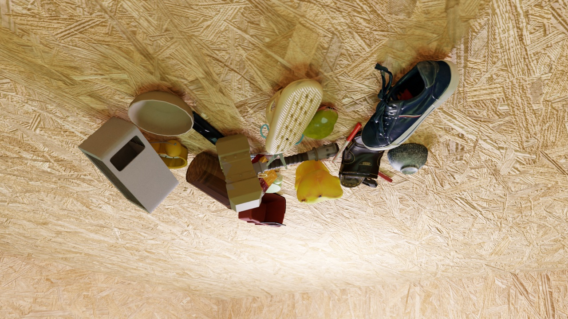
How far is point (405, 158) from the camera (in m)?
1.13
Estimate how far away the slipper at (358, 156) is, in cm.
114.5
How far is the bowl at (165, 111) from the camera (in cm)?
97.8
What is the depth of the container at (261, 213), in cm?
143.2
